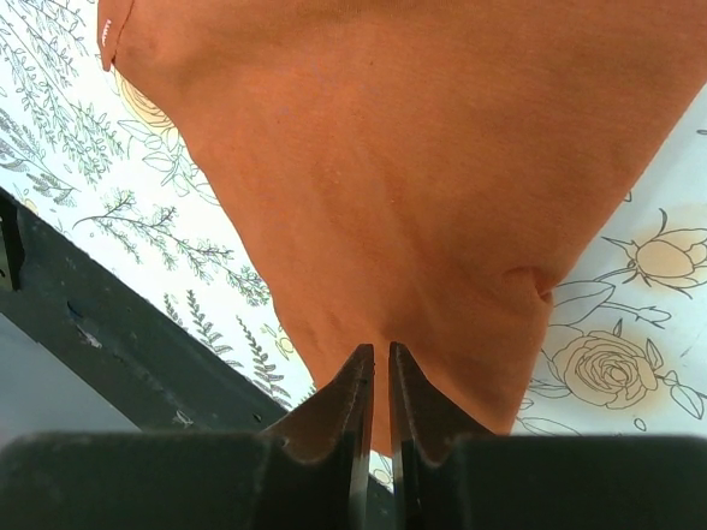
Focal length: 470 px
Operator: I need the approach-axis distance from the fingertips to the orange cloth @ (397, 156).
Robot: Approximately 0.035 metres
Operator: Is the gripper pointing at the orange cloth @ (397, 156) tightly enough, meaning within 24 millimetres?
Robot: No
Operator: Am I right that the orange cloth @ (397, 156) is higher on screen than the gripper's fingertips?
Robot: Yes
